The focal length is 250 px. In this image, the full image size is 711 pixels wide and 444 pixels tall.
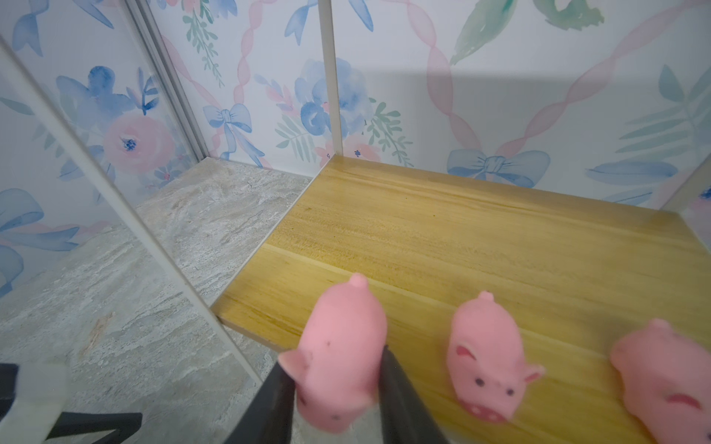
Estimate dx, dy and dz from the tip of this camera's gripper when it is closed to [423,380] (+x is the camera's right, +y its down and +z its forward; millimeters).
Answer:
(44, 23, 29)

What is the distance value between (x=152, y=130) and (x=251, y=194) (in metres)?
0.295

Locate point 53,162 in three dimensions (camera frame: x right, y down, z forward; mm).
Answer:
(-504, -99, 444)

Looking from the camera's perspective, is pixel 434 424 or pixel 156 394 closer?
pixel 434 424

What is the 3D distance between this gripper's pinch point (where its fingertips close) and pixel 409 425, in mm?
40

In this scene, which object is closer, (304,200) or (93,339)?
(304,200)

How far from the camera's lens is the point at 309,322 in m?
0.093

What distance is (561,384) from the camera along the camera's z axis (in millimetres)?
118

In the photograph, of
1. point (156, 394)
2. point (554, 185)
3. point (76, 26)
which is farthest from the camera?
point (76, 26)

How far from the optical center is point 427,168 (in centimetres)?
46.8

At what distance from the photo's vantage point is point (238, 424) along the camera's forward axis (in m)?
0.062

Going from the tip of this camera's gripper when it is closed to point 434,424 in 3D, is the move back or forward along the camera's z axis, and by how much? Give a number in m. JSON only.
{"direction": "back", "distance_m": 0.035}

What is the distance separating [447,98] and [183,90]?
1.931 ft

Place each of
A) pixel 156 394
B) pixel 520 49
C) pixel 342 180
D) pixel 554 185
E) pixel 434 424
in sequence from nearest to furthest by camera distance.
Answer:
pixel 434 424 < pixel 342 180 < pixel 156 394 < pixel 520 49 < pixel 554 185

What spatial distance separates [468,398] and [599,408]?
6.1cm

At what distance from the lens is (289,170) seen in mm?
612

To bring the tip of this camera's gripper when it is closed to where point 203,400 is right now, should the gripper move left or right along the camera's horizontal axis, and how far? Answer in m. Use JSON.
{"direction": "left", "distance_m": 0.141}

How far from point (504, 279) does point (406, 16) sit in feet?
1.177

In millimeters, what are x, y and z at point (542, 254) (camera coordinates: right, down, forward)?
(142, 21, 171)

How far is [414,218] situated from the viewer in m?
0.205

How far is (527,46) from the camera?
0.318 meters

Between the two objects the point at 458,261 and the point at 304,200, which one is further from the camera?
the point at 304,200

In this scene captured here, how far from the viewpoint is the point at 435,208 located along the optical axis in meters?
0.212

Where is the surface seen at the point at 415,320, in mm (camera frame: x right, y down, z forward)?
(46, 54, 144)

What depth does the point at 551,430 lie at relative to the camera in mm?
107

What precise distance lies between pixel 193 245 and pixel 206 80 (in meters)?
0.356

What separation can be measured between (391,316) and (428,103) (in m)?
0.363
